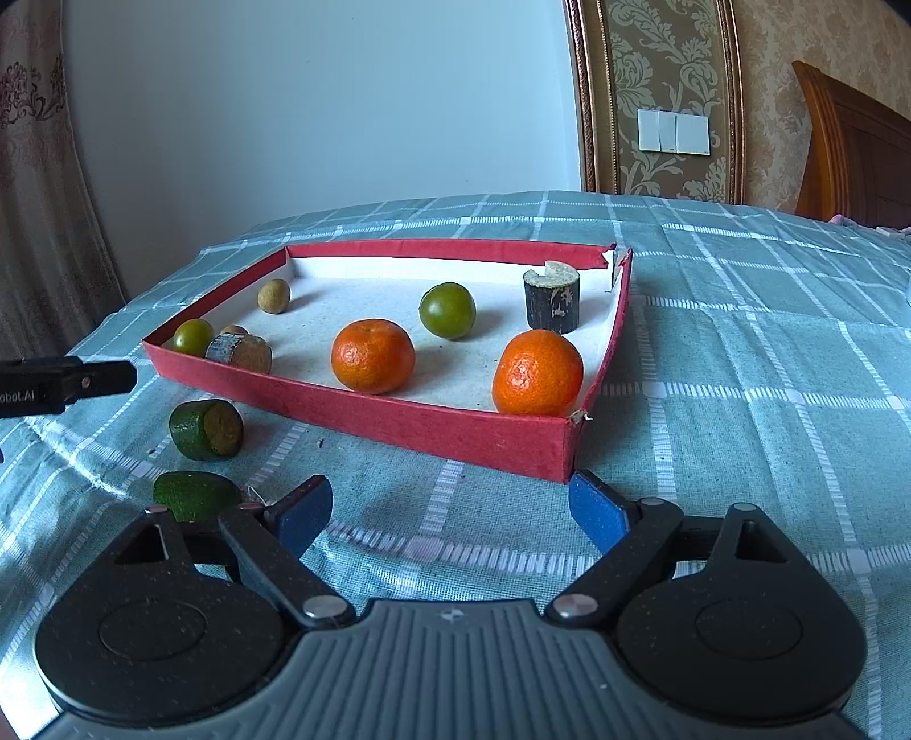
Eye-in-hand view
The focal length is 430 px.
**i wonder if the green tomato at (447, 309) is wider than 20 mm
(Y/N)**
Y

**Which has the larger depth value, the green tomato at (447, 309) or the red tray?**
The green tomato

